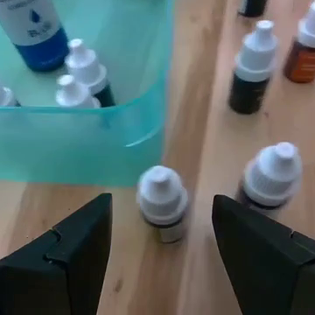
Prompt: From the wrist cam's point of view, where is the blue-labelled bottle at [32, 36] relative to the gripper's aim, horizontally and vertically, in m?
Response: 0.076 m left; 0.067 m up

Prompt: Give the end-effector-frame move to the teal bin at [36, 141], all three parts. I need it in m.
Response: 0.048 m left; 0.027 m up; 0.001 m forward

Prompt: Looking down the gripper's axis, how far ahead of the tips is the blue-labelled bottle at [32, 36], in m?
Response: 0.086 m

